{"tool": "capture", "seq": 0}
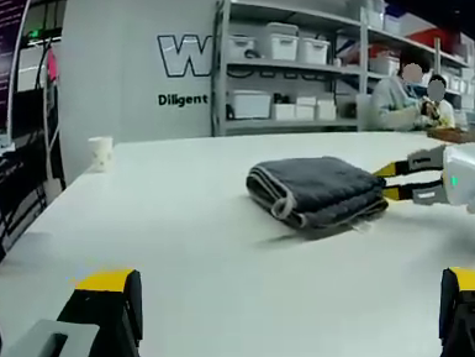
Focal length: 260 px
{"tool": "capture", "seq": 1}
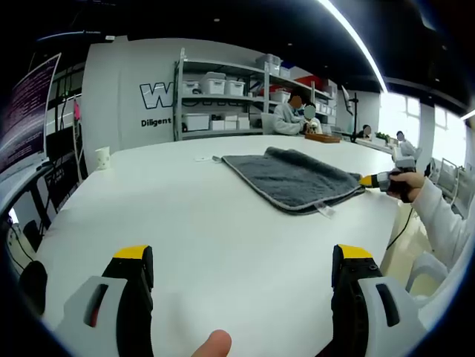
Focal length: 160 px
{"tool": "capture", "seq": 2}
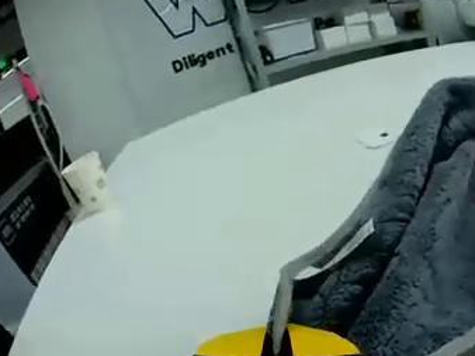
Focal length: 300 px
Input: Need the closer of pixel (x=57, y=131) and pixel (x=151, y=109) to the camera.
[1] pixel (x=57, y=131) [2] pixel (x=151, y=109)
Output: [1] pixel (x=57, y=131)
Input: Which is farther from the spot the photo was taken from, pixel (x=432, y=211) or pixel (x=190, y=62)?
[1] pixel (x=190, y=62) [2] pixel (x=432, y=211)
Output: [1] pixel (x=190, y=62)
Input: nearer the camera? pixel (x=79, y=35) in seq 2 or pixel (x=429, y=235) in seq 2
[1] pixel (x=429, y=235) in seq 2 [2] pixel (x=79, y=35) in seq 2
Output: [1] pixel (x=429, y=235) in seq 2
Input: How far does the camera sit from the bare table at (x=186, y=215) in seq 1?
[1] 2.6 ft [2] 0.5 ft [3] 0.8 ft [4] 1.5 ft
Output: [3] 0.8 ft
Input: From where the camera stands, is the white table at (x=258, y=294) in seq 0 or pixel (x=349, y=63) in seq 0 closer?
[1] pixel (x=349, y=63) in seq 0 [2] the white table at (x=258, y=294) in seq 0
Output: [2] the white table at (x=258, y=294) in seq 0
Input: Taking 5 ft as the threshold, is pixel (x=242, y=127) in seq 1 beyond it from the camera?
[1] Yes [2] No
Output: [1] Yes
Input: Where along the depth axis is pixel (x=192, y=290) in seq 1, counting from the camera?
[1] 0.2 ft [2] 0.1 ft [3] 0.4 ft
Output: [3] 0.4 ft
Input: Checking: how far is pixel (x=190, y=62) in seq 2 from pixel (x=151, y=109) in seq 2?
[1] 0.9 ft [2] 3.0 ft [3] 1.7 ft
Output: [3] 1.7 ft
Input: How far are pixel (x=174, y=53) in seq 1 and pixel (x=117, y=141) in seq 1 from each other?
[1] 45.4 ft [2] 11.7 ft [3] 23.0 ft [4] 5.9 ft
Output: [4] 5.9 ft
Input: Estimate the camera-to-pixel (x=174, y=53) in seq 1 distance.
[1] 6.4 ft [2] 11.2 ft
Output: [1] 6.4 ft
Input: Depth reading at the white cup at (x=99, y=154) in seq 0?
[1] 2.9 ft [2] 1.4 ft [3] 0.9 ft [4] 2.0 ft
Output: [4] 2.0 ft
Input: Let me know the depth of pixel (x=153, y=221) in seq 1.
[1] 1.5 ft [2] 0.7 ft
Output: [2] 0.7 ft
